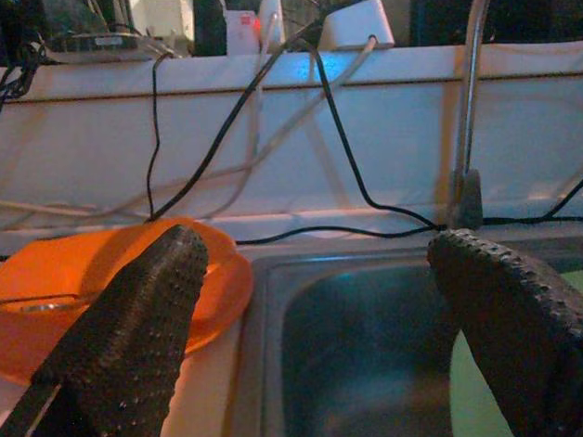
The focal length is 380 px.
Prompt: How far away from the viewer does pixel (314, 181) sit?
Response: 486 millimetres

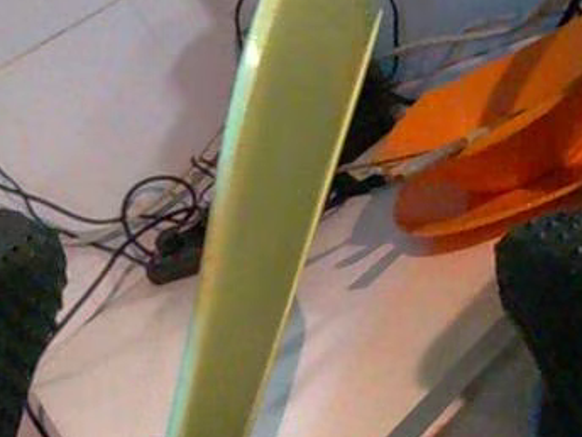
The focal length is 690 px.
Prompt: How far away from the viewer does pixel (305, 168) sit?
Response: 159 millimetres

